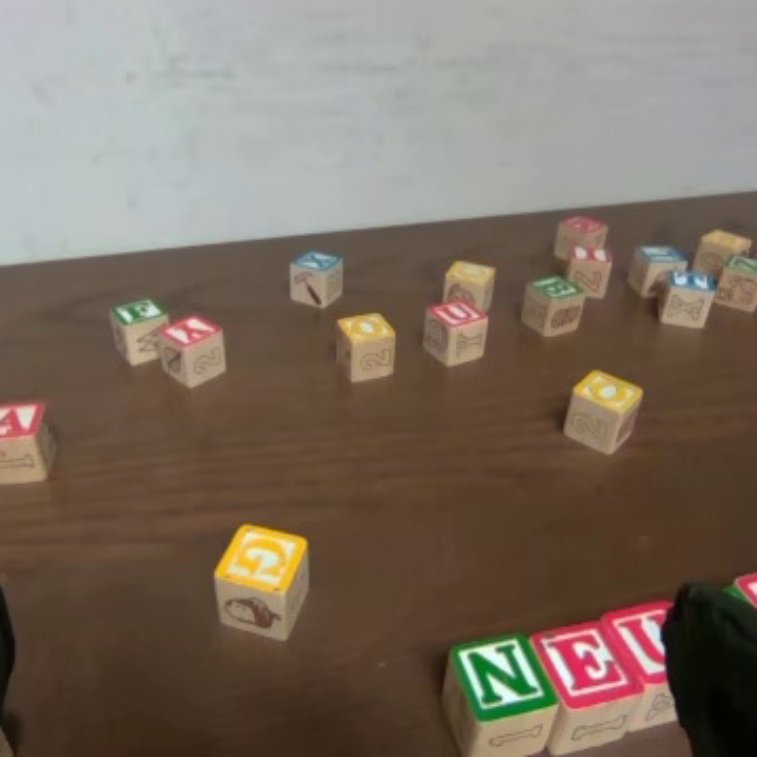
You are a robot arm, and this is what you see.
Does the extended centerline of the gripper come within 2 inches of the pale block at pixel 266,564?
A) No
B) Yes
A
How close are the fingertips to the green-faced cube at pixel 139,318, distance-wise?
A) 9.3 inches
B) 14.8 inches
B
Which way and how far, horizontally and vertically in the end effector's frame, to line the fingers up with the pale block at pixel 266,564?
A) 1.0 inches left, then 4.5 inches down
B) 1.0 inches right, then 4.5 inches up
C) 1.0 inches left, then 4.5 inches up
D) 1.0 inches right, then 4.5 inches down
A
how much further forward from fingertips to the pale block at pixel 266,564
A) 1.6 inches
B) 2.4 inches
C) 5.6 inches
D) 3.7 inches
C
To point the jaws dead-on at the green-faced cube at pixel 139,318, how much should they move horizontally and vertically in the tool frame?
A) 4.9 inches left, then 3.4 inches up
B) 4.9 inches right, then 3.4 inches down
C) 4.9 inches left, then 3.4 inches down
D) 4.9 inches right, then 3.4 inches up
C
